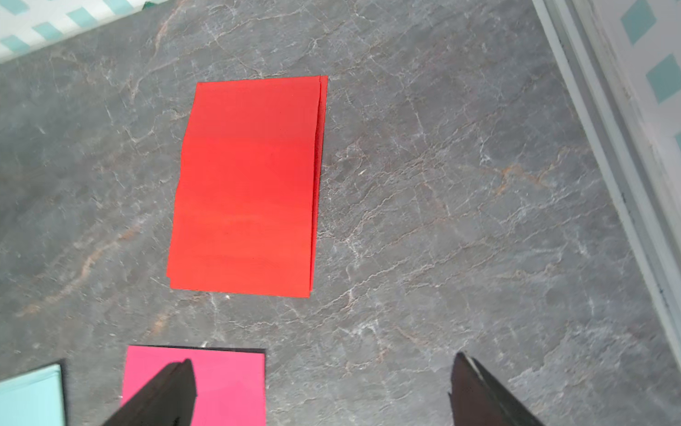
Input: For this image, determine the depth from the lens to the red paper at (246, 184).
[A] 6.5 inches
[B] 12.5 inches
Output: [B]
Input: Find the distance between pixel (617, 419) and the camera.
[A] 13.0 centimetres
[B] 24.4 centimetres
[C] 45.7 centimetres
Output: [B]
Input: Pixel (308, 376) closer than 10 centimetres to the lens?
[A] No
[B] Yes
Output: [A]
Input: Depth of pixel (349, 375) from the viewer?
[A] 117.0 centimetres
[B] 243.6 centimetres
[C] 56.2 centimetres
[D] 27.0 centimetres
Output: [D]
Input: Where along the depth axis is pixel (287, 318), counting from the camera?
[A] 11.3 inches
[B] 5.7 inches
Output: [A]
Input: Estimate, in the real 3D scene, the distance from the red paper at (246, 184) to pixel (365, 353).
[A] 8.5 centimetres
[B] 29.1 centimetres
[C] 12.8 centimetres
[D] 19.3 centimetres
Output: [D]
